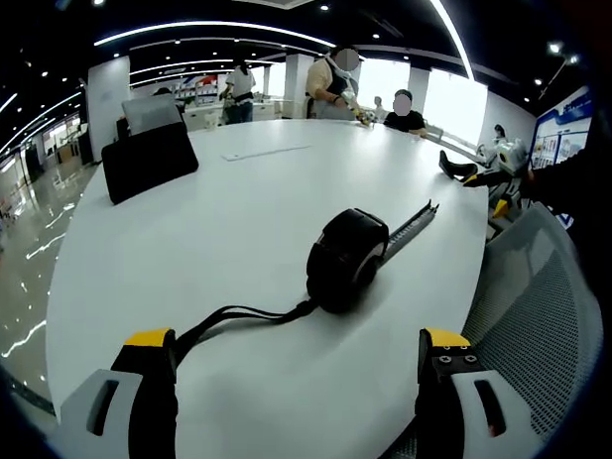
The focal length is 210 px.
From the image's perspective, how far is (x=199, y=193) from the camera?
357mm

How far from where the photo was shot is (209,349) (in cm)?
14.7

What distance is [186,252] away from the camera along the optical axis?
236mm

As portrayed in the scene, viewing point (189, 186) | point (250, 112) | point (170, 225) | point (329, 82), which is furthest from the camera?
point (250, 112)

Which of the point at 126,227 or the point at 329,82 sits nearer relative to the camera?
the point at 126,227

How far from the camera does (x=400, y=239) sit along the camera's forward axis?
0.28 m

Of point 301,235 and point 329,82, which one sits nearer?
point 301,235

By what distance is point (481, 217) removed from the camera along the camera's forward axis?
0.43 m

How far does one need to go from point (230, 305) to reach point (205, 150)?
592 mm

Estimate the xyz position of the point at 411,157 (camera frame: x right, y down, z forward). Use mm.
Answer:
(461, -321, 801)

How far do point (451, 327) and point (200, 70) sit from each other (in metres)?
6.80

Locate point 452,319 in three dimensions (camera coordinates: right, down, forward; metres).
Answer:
(0.176, 0.106, 0.188)

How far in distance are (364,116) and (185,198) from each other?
1.34 meters

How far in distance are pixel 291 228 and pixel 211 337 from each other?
18.3 centimetres

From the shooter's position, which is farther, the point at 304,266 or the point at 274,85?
the point at 274,85

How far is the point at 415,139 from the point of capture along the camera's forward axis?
1.36 m

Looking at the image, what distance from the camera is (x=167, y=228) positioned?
0.882 feet

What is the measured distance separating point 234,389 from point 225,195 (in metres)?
0.31

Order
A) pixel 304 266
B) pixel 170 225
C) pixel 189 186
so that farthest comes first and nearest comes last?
pixel 189 186, pixel 170 225, pixel 304 266

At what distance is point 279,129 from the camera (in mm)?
915

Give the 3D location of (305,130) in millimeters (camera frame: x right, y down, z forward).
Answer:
(-4, -483, 942)

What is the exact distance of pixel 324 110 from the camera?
1.40 m

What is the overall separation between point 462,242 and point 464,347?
33.2cm
